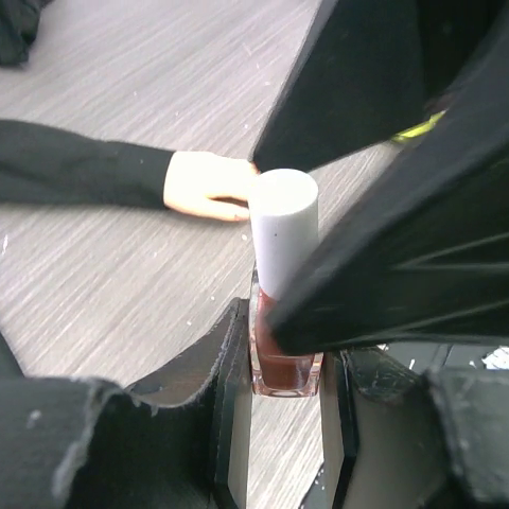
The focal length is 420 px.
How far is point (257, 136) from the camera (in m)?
0.540
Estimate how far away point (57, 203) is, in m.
0.431
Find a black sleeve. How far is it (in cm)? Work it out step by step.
Location: (7, 159)
Edge pixels: (59, 204), (64, 131)
Size in the image = √((64 − 59)² + (204 − 131)²) = 73 px
Real size ≈ 7.5 cm
Depth = focal length × real size ÷ size in the image = 420 × 7.5 ÷ 73 = 43.2 cm
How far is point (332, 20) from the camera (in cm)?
10.7
